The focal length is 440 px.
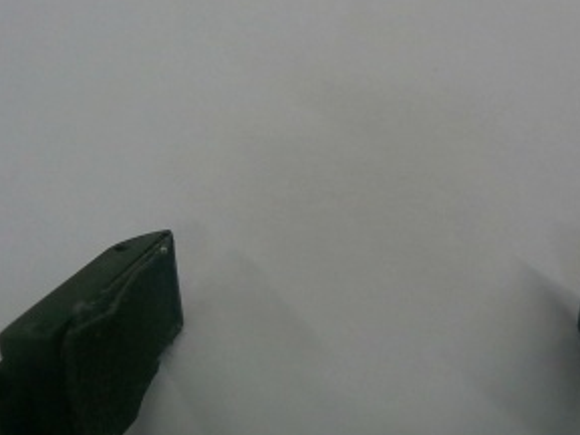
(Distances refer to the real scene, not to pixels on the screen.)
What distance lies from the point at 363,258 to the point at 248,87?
66 mm

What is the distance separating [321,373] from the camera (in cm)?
9.6

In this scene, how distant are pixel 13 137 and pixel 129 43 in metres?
0.046

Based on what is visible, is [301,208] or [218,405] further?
[301,208]

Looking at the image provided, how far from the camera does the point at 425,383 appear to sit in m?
0.093

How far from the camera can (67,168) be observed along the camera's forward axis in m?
0.128

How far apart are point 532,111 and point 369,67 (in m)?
0.052

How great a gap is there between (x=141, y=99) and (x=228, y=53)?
3.1cm

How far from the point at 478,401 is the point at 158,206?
0.299ft

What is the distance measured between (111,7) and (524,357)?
17.0 centimetres

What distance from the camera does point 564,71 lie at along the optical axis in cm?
13.1

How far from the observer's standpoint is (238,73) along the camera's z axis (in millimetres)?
140

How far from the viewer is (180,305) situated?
97 millimetres

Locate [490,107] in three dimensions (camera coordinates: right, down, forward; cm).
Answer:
(6.1, -3.3, 12.6)

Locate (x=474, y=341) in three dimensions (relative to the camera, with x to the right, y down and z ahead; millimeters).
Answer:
(42, 28, 95)

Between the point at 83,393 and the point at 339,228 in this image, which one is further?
the point at 339,228

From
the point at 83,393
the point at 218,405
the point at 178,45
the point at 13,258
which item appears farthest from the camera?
the point at 178,45

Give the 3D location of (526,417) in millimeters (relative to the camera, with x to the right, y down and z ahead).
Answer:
(51, 43, 88)

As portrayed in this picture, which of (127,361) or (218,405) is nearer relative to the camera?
(127,361)

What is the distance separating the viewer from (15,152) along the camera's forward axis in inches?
5.20

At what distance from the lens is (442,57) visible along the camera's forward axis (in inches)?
5.40

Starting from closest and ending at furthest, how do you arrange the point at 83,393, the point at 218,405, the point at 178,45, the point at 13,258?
the point at 83,393, the point at 218,405, the point at 13,258, the point at 178,45

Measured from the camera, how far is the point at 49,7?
16.3 centimetres
